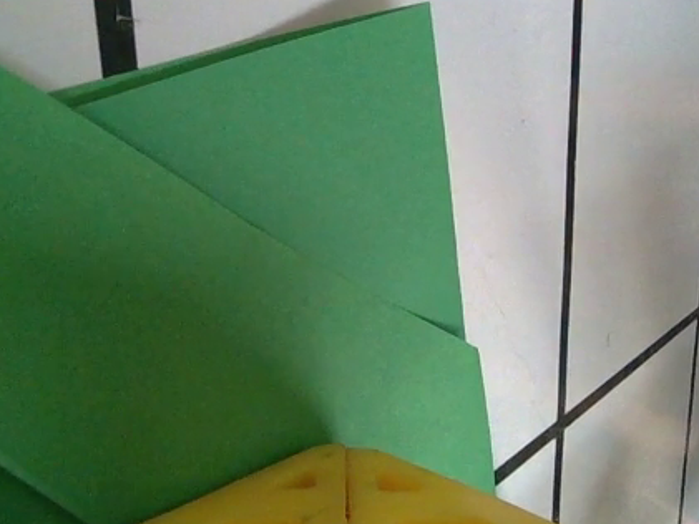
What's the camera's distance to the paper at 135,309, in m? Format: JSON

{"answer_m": 0.07}

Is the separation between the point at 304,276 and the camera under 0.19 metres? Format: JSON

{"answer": true}

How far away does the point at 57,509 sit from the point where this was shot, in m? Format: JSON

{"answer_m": 0.06}

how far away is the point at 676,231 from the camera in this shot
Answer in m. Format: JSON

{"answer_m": 0.20}

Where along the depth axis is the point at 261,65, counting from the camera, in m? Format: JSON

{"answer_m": 0.07}

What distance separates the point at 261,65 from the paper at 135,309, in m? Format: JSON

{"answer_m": 0.03}

